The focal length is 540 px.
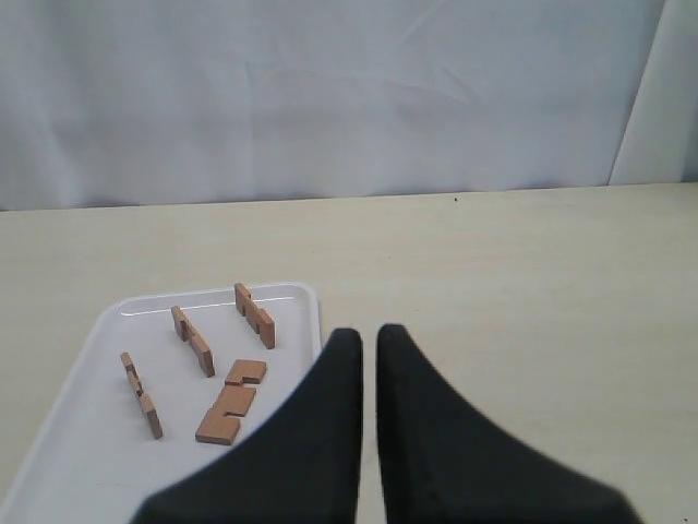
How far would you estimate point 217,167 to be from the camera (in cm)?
71.2

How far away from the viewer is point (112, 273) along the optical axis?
1.890ft

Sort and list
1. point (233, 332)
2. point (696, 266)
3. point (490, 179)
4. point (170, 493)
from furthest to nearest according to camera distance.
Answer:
point (490, 179) > point (696, 266) > point (233, 332) > point (170, 493)

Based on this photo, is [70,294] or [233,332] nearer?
[233,332]

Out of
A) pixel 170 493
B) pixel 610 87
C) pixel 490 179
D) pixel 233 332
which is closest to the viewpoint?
pixel 170 493

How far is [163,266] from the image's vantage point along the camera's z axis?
0.583 m

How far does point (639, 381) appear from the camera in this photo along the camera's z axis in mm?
397

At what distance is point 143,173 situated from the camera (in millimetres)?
719

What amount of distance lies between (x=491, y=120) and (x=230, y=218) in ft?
1.142

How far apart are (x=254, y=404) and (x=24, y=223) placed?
491 millimetres

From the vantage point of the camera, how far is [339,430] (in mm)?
74

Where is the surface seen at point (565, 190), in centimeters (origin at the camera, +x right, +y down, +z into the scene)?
(28.6, -6.6, 71.1)

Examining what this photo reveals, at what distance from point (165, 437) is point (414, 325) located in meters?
0.216

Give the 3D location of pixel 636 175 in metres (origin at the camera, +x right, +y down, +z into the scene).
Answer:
(0.374, -0.085, 0.703)

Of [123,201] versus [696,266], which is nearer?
[696,266]

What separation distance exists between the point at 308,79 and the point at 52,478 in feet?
1.560

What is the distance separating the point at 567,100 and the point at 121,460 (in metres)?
0.592

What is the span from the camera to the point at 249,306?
467mm

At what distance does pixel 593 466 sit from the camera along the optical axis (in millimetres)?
334

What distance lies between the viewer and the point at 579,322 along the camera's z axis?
0.462m

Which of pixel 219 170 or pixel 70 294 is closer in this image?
pixel 70 294

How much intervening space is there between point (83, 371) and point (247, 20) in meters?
0.404

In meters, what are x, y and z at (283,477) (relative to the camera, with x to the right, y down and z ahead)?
(-0.007, 0.027, 0.061)
